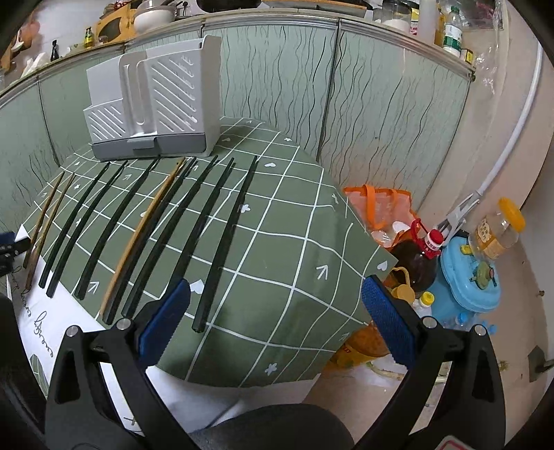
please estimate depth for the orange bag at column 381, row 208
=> 0.584m
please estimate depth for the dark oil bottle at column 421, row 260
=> 0.419m
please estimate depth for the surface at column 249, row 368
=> 0.136m
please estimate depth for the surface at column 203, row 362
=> 0.116m
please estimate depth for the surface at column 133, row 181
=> 0.248m
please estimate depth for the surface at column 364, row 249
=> 0.228m
